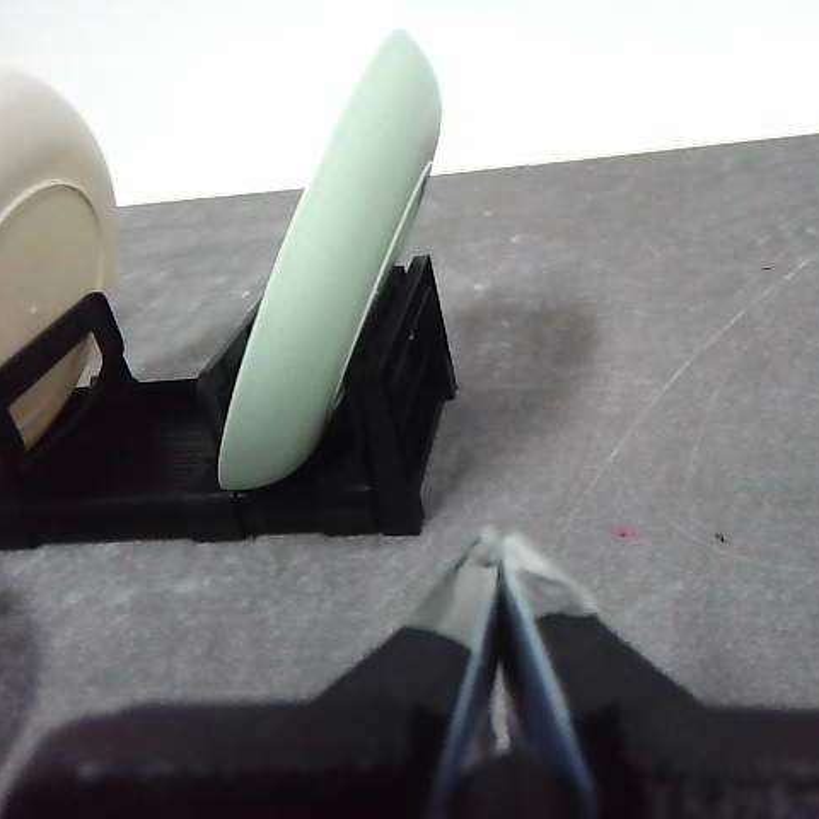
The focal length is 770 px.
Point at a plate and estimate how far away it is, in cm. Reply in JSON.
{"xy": [354, 217], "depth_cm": 23.8}
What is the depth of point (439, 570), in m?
0.303
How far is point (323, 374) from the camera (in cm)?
25.6
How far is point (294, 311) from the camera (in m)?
0.234
